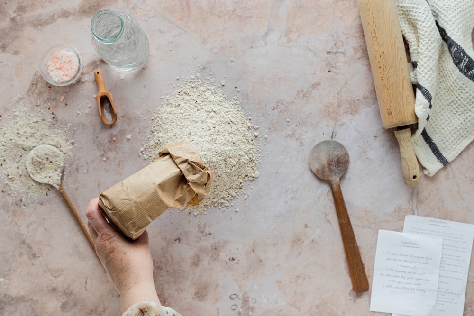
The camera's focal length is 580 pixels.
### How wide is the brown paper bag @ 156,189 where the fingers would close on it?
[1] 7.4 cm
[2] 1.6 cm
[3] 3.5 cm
[1]

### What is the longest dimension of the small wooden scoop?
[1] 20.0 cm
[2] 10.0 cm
[2]

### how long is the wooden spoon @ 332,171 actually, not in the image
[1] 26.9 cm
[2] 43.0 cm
[1]

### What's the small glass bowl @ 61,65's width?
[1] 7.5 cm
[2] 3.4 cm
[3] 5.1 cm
[1]

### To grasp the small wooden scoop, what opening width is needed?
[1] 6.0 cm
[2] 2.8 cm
[2]

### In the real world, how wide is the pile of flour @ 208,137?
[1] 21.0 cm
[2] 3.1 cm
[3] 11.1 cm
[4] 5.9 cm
[1]

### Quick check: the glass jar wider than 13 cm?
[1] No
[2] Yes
[1]

